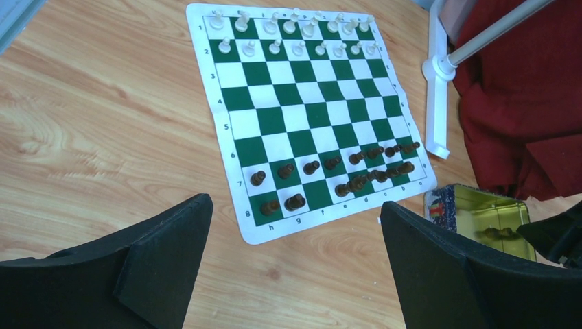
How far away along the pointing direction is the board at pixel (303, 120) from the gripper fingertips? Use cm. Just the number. 23.9
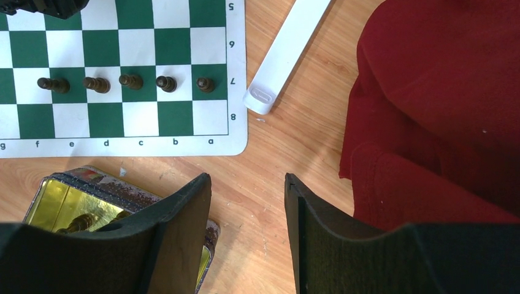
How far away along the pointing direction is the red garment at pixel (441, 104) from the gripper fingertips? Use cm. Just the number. 2.9
